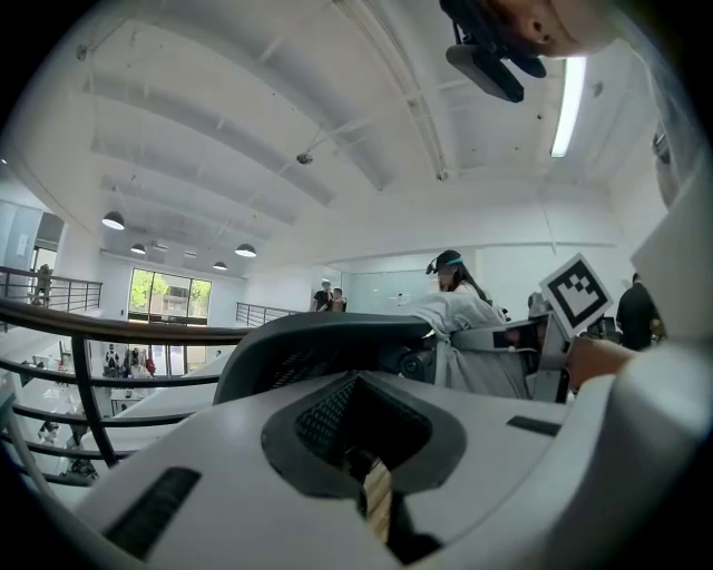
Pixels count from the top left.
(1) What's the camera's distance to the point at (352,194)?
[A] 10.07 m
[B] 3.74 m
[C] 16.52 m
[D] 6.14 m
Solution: B
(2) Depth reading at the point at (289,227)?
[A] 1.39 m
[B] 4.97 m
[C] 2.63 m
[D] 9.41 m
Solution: B
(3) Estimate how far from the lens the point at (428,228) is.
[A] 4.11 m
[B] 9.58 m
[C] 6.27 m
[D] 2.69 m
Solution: D
